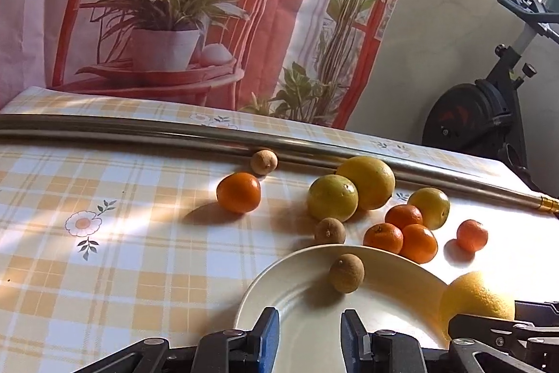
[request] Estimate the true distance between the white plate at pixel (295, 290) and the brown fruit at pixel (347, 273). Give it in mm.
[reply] 39
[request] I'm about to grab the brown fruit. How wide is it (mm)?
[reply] 25
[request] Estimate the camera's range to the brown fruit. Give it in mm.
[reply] 253
